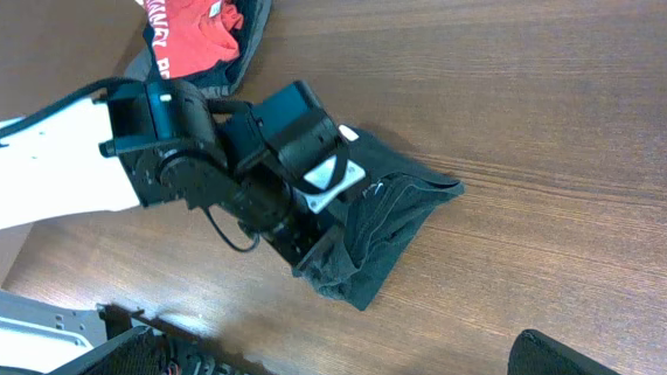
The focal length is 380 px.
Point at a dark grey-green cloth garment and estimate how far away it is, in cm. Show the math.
Pixel: (382, 216)
Edges: (335, 298), (408, 159)
Apparent size = sqrt((408 - 335)^2 + (298 - 159)^2) = 157 px
Actual size: about 21.2 cm
Depth = focal length * actual size / apparent size = 380 * 21.2 / 157 = 51.3 cm
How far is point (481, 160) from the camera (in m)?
0.51
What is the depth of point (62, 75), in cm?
89.1
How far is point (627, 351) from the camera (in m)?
0.38
